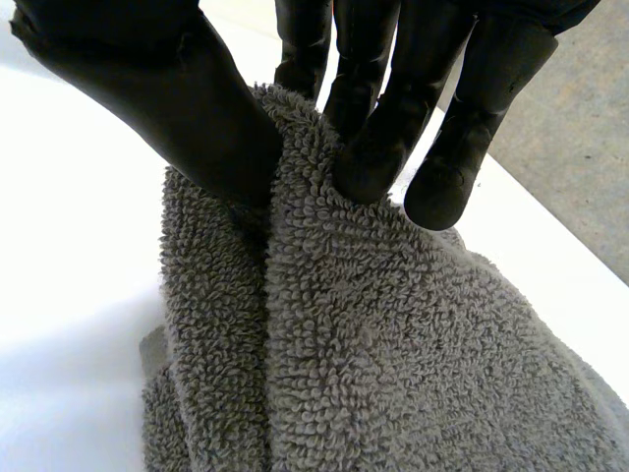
Give me the range from the camera to the spot at pixel x=38, y=311. Tell me briefly.
Answer:
Roughly 20.0 cm.
what depth is the spot at pixel x=512, y=184 at
Tell me briefly.
Answer:
67.6 cm.
The spot at pixel x=64, y=239 vs the spot at pixel x=513, y=260: is the first one farther from the camera?
Answer:
nope
For this image, determine the depth of the spot at pixel x=533, y=238. Tell me briefly.
Answer:
Looks like 53.3 cm.
